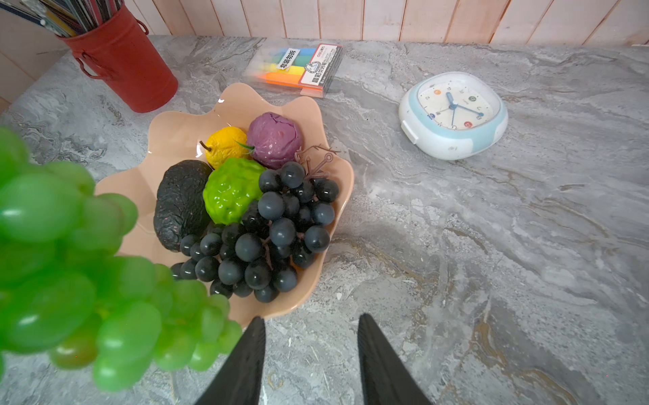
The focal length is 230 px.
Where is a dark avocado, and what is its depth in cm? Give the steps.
Location: (181, 218)
Edge pixels: (181, 239), (184, 160)
Apparent size = √((184 − 181)² + (239 − 160)²) = 79 px
Actual size ≈ 7.5 cm
Distance = focal length × actual size ÷ apparent size = 230 × 7.5 ÷ 79 = 21.8 cm
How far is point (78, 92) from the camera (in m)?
0.447
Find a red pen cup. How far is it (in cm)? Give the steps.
Location: (116, 48)
Edge pixels: (99, 79), (151, 43)
Apparent size = √((151 − 99)² + (79 − 43)²) = 63 px
Actual size ≈ 8.9 cm
Distance = focal length × actual size ÷ apparent size = 230 × 8.9 ÷ 63 = 32.5 cm
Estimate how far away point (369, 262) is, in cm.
22.5
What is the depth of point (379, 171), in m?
0.268
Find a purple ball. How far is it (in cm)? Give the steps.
Location: (273, 132)
Edge pixels: (249, 128), (295, 151)
Apparent size = √((295 − 249)² + (151 − 128)²) = 51 px
Actual size ≈ 4.9 cm
Distance = focal length × actual size ÷ apparent size = 230 × 4.9 ÷ 51 = 22.1 cm
